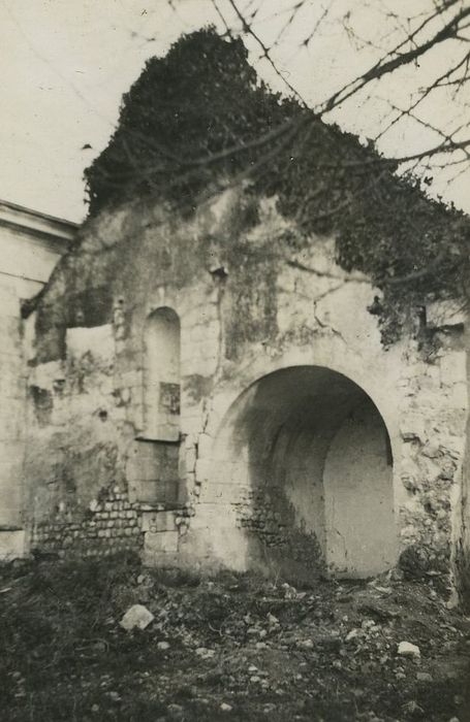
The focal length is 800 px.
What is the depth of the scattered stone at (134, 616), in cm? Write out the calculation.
Edges: (121, 618), (154, 618)
Physical size ≈ 32.3 cm
Apparent size = 154 − 121 = 33 px
Distance from the camera = focal length × physical size ÷ apparent size = 800 × 32.3 ÷ 33 = 783.0 cm
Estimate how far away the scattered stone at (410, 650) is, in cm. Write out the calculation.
Edges: (397, 648), (420, 651)
Physical size ≈ 19.1 cm
Apparent size = √((420 − 397)² + (651 − 648)²) = 23 px
Distance from the camera = focal length × physical size ÷ apparent size = 800 × 19.1 ÷ 23 = 664.3 cm
